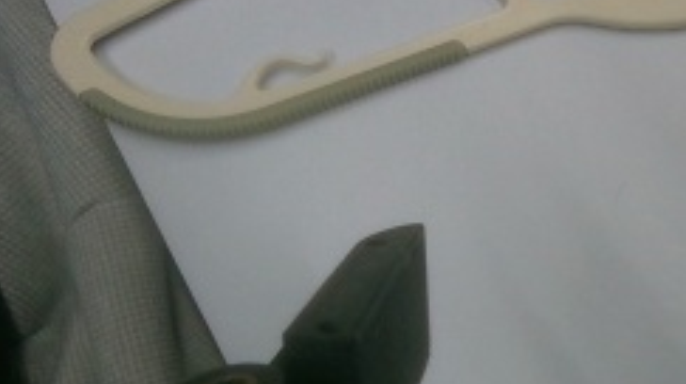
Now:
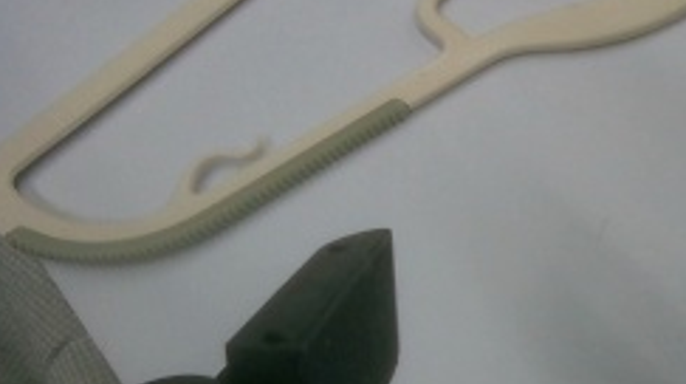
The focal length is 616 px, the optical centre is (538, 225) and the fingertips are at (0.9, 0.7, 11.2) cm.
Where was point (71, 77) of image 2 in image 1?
out of view
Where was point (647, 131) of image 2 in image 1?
[673, 115]
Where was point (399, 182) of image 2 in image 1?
[444, 116]
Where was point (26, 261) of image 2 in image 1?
[71, 122]
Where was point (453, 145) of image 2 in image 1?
[499, 93]
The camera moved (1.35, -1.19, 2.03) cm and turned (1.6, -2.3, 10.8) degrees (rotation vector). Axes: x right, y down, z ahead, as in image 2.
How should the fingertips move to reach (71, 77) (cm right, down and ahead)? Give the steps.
In image 1: out of view, so can't triangulate
Estimated depth ≈ 19.8 cm
Right of the camera ≈ -15.2 cm
Down from the camera ≈ -4.8 cm
From the fingertips = (right, down, depth) − fingertips = (-15.2, -4.8, 19.8) − (0.9, 0.7, 11.2) = (-16.1, -5.5, 8.6) cm
Would the fingertips close on that exact spot? no
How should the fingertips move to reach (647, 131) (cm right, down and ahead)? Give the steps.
In image 1: (673, 115)
Lens distortion: small
With the camera's turn undone = (673, 115) rotated by (-1.6, 2.3, -10.8) degrees = (677, 106)
Shift in x = 677 − 647 = 30 px
Pixels from centre = 677 − 538 = 139 px
Depth = (focal length × move right − pixels from centre × move ahead) / shift = (616 × 1.35 − 139 × 2.03) / 30 = (831.6 − 282.17) / 30 = 549.43 / 30 = 18.3 cm
Right of the camera = (x − centre x) × depth / focal length = (647 − 538) × 18.3 / 616 = 3.2 cm
Down from the camera = (y − centre y) × depth / focal length = (131 − 225) × 18.3 / 616 = -2.8 cm
From the fingertips = (right, down, depth) − fingertips = (3.2, -2.8, 18.3) − (0.9, 0.7, 11.2) = (2.3, -3.5, 7.1) cm
Would the fingertips close on that exact spot? no
